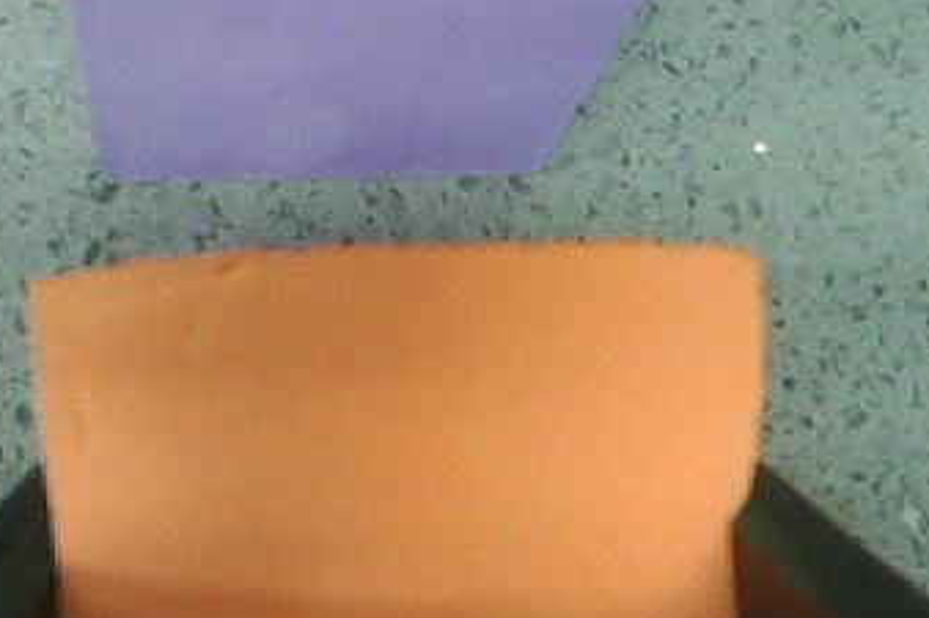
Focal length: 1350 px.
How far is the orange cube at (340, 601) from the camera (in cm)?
9.6
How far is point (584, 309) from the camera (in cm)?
10.5
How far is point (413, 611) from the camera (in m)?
0.10
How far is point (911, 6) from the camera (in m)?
0.20
